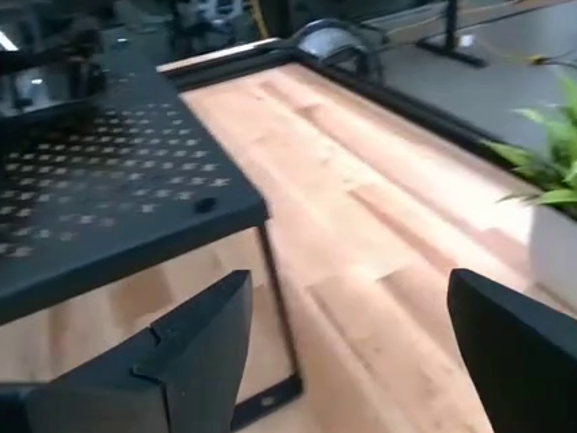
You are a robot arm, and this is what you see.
| depth reading for point (491, 309) (mm) | 82 |
| camera range to point (384, 30) (mm) | 3767 |
| point (384, 30) to point (442, 382) dist (mm) | 4002 |
